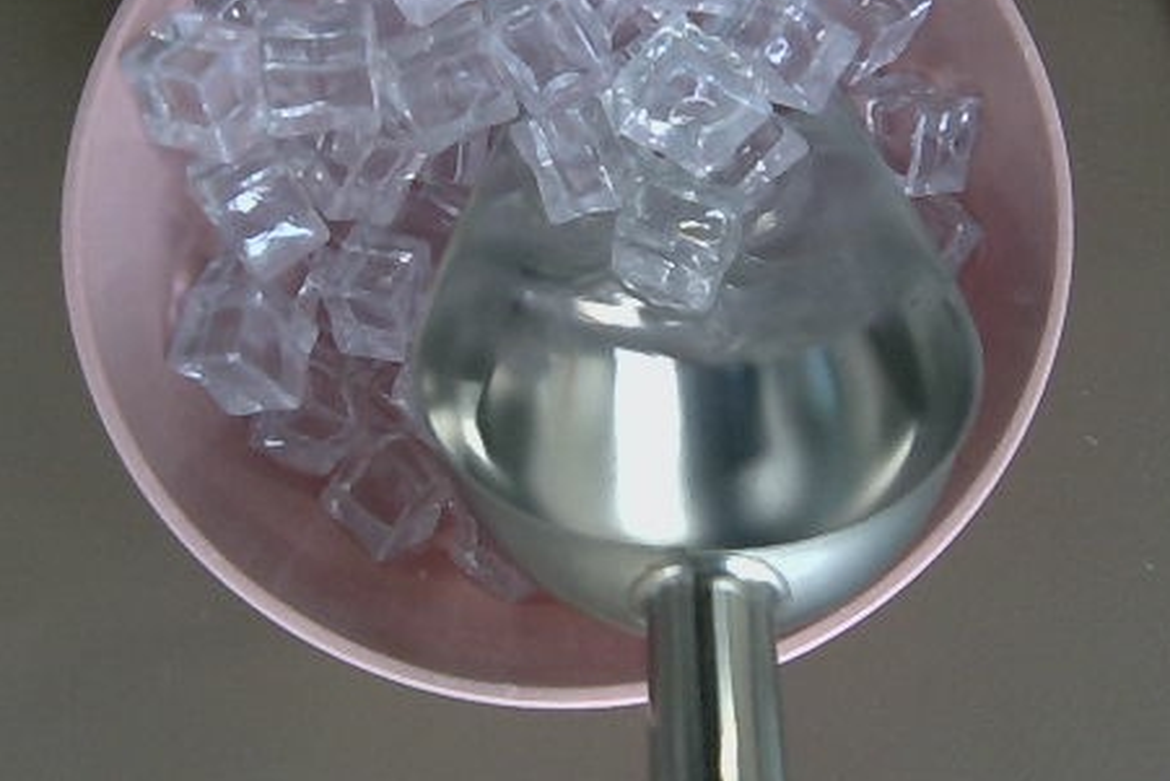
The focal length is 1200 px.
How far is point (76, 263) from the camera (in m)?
0.229
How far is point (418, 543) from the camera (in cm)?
27.5
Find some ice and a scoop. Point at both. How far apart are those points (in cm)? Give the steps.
Ice: at (242, 338), depth: about 25.8 cm
Scoop: at (709, 476), depth: about 14.7 cm
Difference in the image plane: about 9.4 cm
Depth difference = 25.8 - 14.7 = 11.1 cm
Distance = sqrt(difference in the image plane^2 + depth difference^2) = sqrt(9.4^2 + 11.1^2) = 14.5 cm
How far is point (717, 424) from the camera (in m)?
0.149
